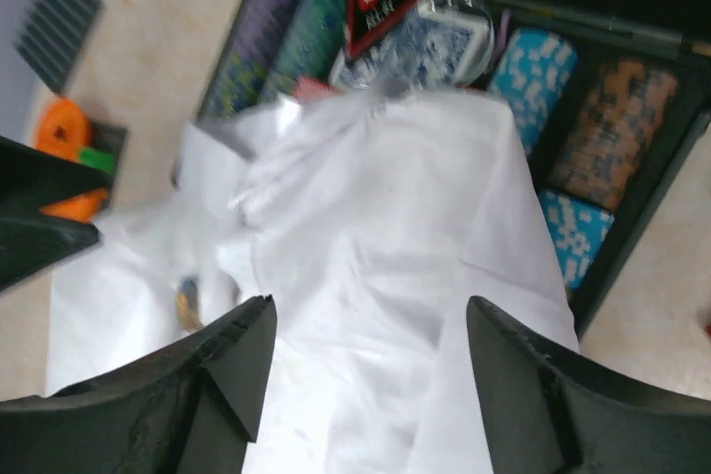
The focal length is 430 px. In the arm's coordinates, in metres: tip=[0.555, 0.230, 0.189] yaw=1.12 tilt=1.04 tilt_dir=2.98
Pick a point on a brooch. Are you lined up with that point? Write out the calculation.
Brooch: at (188, 300)
Spot straight below the gripper: (440, 297)
Offset right in the picture ≈ -0.227 m
Offset up in the picture ≈ -0.008 m
Picture right, in the arm's axes = (cos(yaw), sin(yaw)) = (cos(1.12), sin(1.12)) = (0.436, 0.900)
Picture up, in the arm's axes = (-sin(yaw), cos(yaw)) = (-0.900, 0.436)
Move = offset right * picture right + offset up * picture up = -0.227 * (0.436, 0.900) + (-0.008) * (-0.900, 0.436) = (-0.092, -0.208) m
Target = tip + move = (0.555, 0.230) + (-0.092, -0.208) = (0.463, 0.022) m
Length of the move = sqrt((-0.092)^2 + (-0.208)^2) = 0.227 m
Lined up (within 0.02 m)? 0.227 >= 0.02, so no
